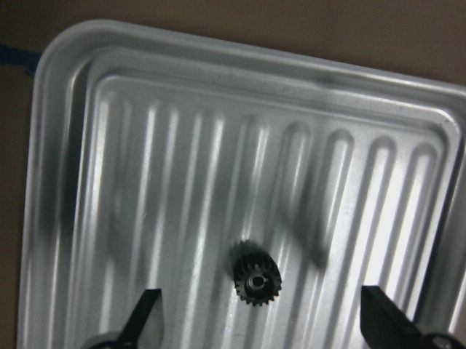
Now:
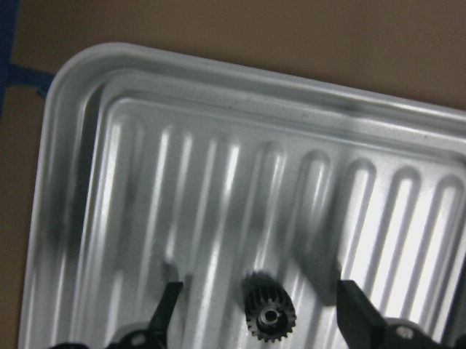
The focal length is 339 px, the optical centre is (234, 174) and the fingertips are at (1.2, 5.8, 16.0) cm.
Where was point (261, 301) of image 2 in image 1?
[248, 267]
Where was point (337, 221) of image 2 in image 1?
[319, 190]
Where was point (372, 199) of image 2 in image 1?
[351, 168]
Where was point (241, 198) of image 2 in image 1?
[227, 171]
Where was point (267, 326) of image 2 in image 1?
[255, 291]
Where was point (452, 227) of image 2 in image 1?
[426, 193]
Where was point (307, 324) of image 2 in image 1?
[293, 290]
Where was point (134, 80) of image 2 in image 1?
[120, 57]
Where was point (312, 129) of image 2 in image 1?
[292, 102]
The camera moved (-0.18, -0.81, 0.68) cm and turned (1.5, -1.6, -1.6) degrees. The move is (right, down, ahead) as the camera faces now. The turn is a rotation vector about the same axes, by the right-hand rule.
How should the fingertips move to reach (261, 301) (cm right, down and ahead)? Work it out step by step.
Match in image 1: (248, 267)
Lens distortion: small
With the camera's turn undone = (248, 267) rotated by (-1.5, 1.6, 1.6) degrees = (255, 277)
Shift in y = 277 − 301 = -24 px
Pixels from centre = 277 − 174 = 103 px
Depth = (focal length × move down − pixels from centre × move ahead) ÷ shift = (339 × (-0.81) − 103 × 0.68) ÷ (-24) = (-274.59 − 70.04) ÷ (-24) = -344.63 ÷ (-24) = 14.4 cm
Right of the camera = (x − centre x) × depth ÷ focal length = (261 − 234) × 14.4 ÷ 339 = 1.1 cm
Down from the camera = (y − centre y) × depth ÷ focal length = (301 − 174) × 14.4 ÷ 339 = 5.4 cm
From the fingertips = (right, down, depth) − fingertips = (1.1, 5.4, 14.4) − (1.2, 5.8, 16.0) = (-0.1, -0.4, -1.6) cm
Is that point where the fingertips would close? yes
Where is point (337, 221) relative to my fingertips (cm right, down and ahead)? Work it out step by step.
Match in image 1: (319, 190)
Lens distortion: small
With the camera's turn undone = (319, 190) rotated by (-1.5, 1.6, 1.6) degrees = (329, 202)
Shift in y = 202 − 221 = -19 px
Pixels from centre = 202 − 174 = 28 px
Depth = (focal length × move down − pixels from centre × move ahead) ÷ shift = (339 × (-0.81) − 28 × 0.68) ÷ (-19) = (-274.59 − 19.04) ÷ (-19) = -293.63 ÷ (-19) = 15.5 cm
Right of the camera = (x − centre x) × depth ÷ focal length = (337 − 234) × 15.5 ÷ 339 = 4.7 cm
Down from the camera = (y − centre y) × depth ÷ focal length = (221 − 174) × 15.5 ÷ 339 = 2.1 cm
From the fingertips = (right, down, depth) − fingertips = (4.7, 2.1, 15.5) − (1.2, 5.8, 16.0) = (3.5, -3.7, -0.5) cm
Is that point where the fingertips would close? no
